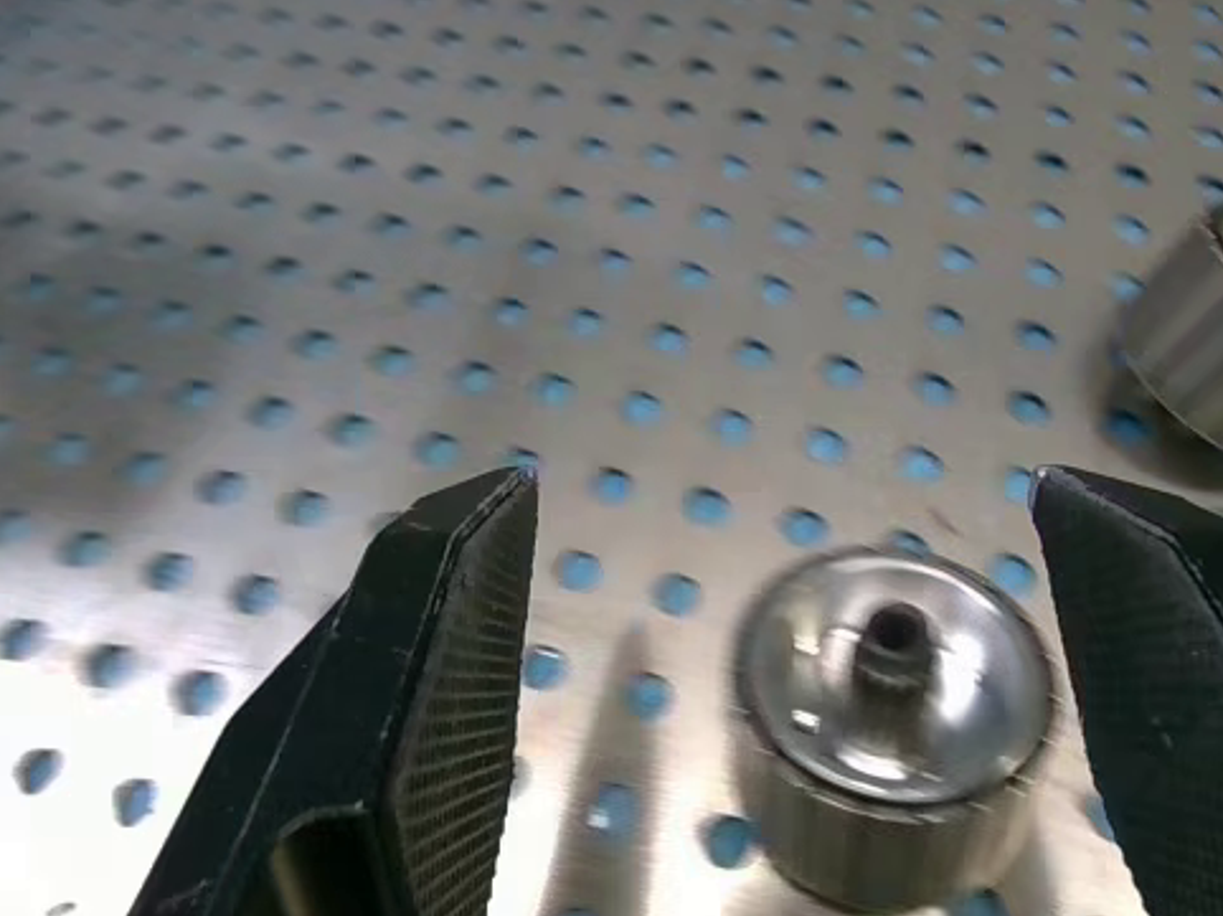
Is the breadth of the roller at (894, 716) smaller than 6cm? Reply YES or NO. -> YES
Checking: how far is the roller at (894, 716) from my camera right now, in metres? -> 0.121m
